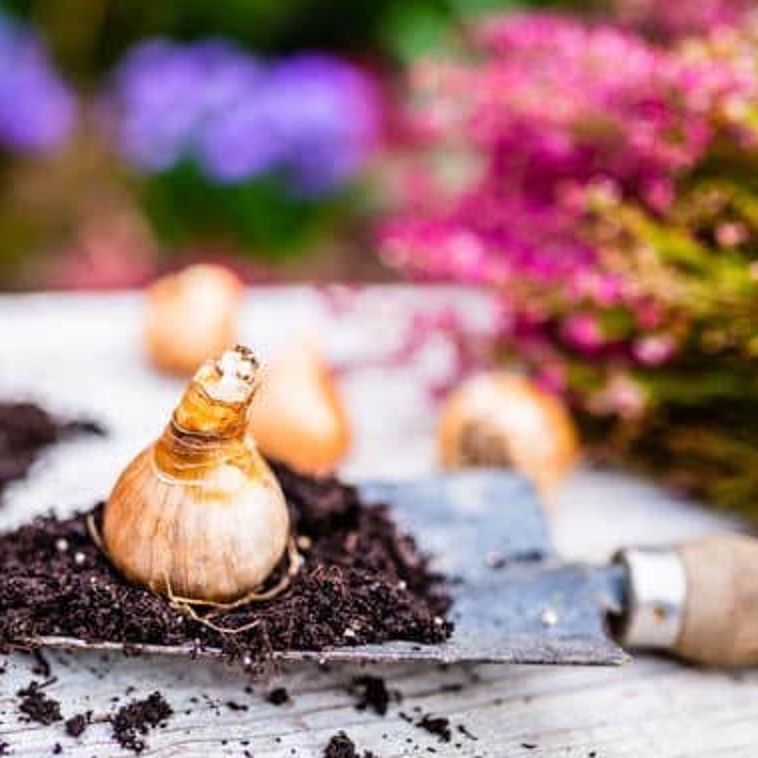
**Question:** Determine the length of the bulb with dry skin at (x=201, y=497).
1) 0.131 m 2) 0.076 m
**Answer:** 2

**Question:** Tell me the width of the bulb with dry skin at (x=201, y=497) in the real world.
1) 0.034 m 2) 0.022 m 3) 0.052 m
**Answer:** 3

